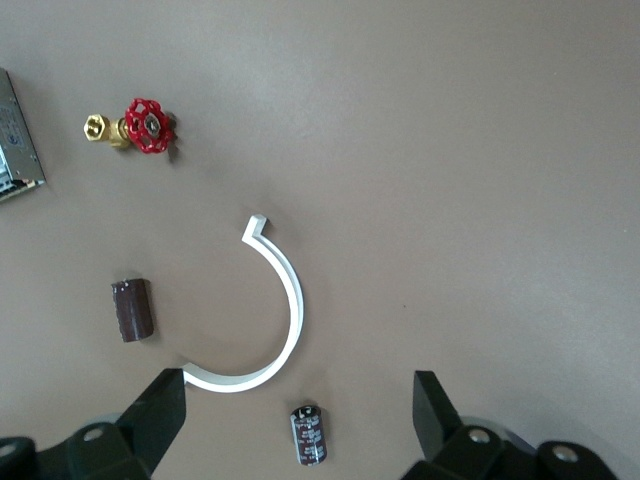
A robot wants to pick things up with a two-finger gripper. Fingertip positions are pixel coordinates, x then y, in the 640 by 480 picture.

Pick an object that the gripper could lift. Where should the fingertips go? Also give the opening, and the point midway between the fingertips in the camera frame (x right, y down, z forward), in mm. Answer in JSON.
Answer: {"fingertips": [[152, 81], [159, 175]], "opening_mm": 90, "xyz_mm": [-162, -111, 373]}

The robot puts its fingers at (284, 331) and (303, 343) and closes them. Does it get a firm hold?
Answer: Yes

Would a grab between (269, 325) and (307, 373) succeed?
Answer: Yes

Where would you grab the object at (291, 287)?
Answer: [[281, 325], [309, 341]]

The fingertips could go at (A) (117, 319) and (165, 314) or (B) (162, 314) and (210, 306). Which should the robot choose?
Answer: A

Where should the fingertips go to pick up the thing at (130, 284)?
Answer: [[130, 269], [146, 343]]

